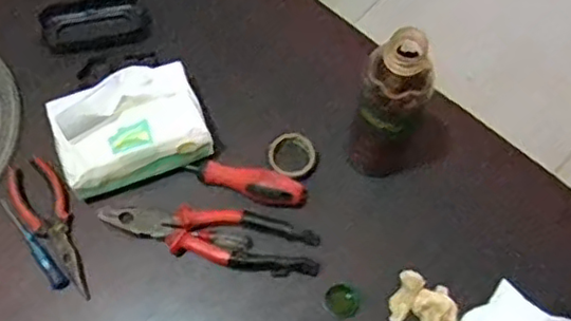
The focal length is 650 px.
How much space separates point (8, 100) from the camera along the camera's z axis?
0.70 meters

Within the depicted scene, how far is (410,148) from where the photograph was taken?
66.5cm

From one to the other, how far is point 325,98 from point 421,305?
0.787 feet

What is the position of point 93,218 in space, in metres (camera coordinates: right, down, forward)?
(-0.187, 0.056, 0.637)

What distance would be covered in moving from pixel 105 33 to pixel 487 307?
49.3 cm

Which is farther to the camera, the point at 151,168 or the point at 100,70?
the point at 100,70

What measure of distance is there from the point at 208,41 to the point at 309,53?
0.391ft

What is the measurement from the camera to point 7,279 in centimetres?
62.7

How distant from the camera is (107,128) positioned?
0.62 meters

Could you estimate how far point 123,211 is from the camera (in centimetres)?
63.7

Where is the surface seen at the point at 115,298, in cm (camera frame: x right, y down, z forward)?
(-16.2, 13.2, 62.1)

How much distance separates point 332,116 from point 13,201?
33.7 cm

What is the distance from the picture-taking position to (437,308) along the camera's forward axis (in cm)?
59.7

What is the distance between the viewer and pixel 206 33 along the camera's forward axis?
0.75 metres

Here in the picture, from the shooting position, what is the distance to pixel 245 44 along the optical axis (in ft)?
2.42

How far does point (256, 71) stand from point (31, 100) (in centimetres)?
24.4

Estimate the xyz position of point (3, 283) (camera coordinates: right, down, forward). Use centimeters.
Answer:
(-27.1, 11.8, 62.6)

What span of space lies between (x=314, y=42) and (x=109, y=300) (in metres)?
0.35

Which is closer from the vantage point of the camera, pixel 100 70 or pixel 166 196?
pixel 166 196

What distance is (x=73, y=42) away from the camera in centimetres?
72.4

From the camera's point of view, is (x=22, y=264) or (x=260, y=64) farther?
(x=260, y=64)
